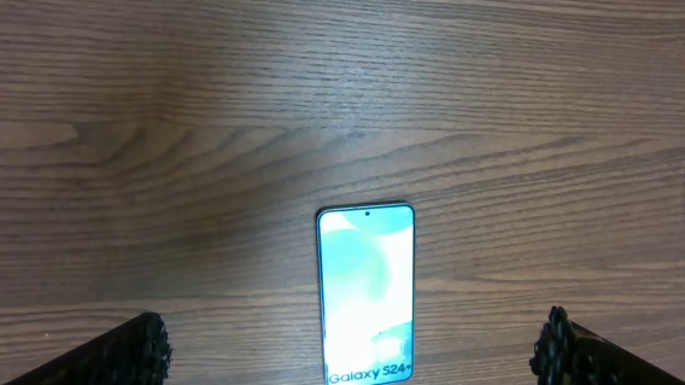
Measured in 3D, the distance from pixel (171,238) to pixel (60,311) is 91 mm.
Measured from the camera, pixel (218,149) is 271 mm away.
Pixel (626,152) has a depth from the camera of 330 mm.
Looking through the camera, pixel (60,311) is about 276 mm away.
